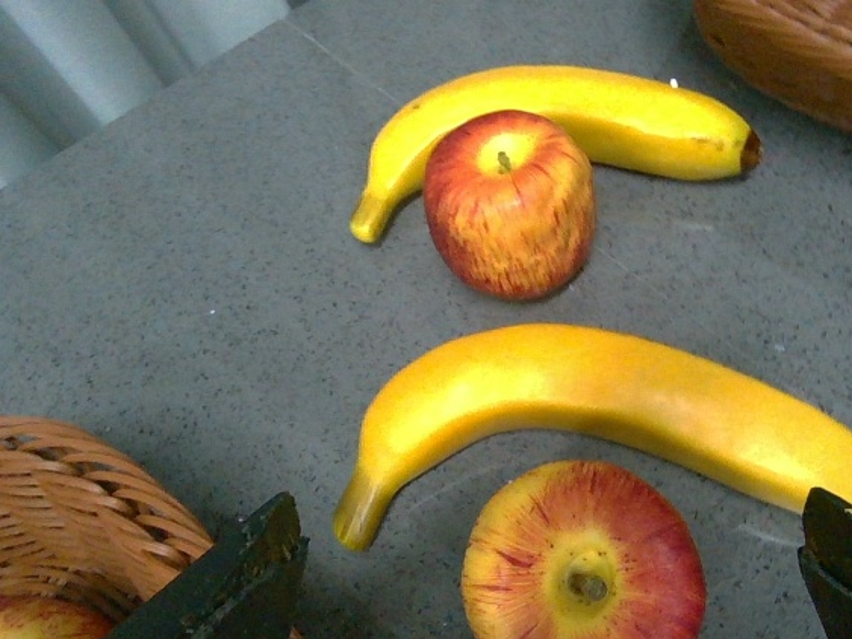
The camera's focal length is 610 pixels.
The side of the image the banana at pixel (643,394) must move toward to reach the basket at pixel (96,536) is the left.
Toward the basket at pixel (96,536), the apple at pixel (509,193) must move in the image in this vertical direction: down.
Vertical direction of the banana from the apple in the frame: down
